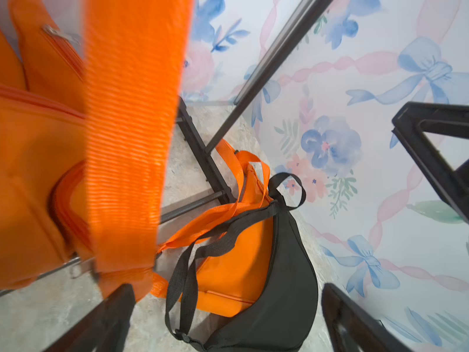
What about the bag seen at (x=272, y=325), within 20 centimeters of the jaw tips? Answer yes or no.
no
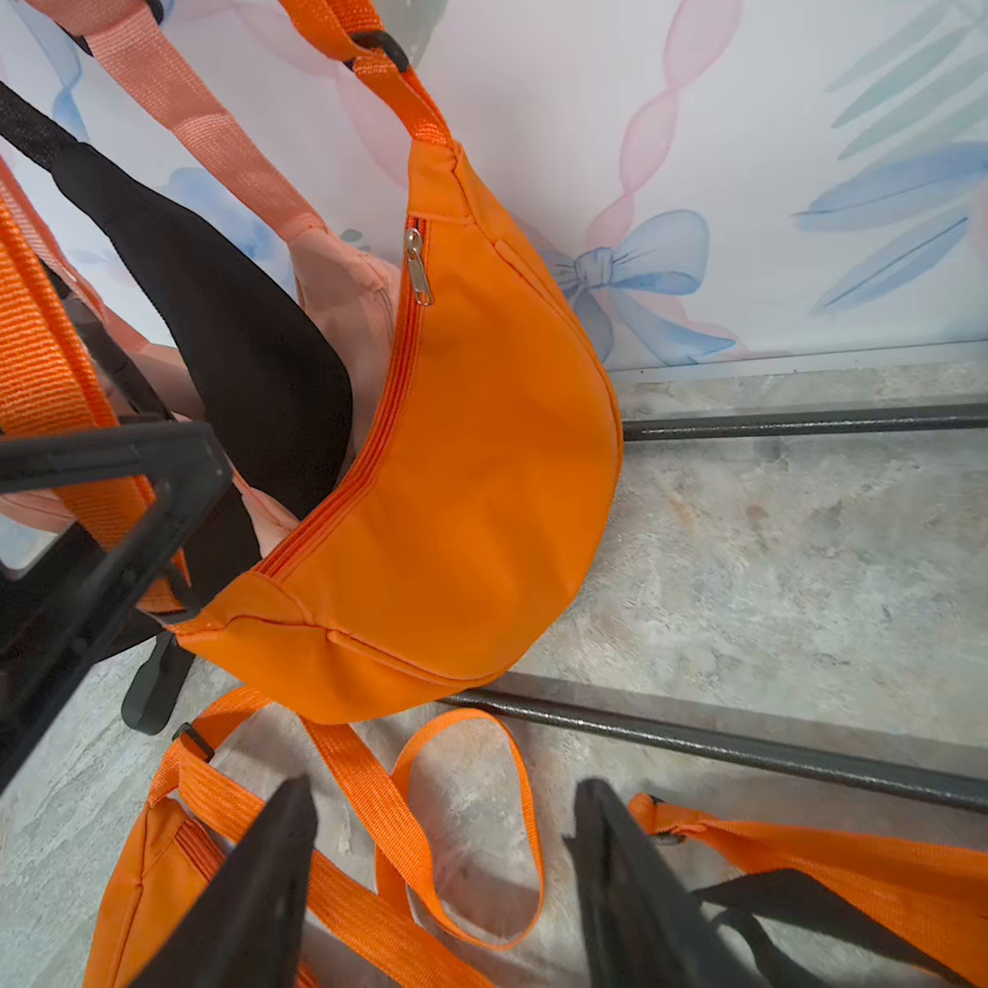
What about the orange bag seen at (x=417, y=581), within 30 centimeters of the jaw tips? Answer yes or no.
yes
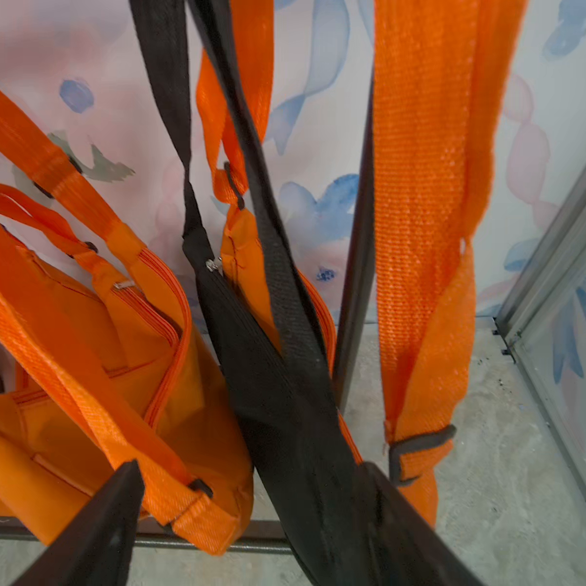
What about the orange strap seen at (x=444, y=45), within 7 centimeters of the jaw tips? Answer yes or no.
no
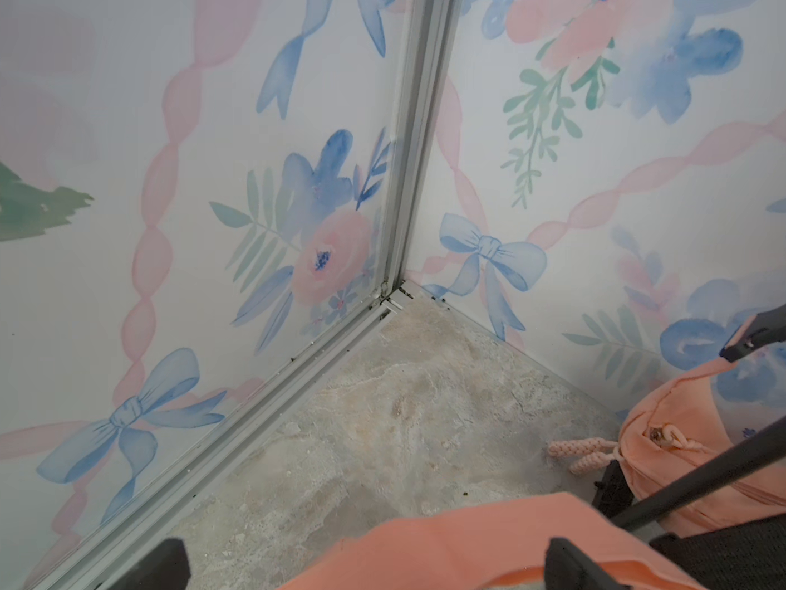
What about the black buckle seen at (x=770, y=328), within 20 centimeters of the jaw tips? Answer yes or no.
no
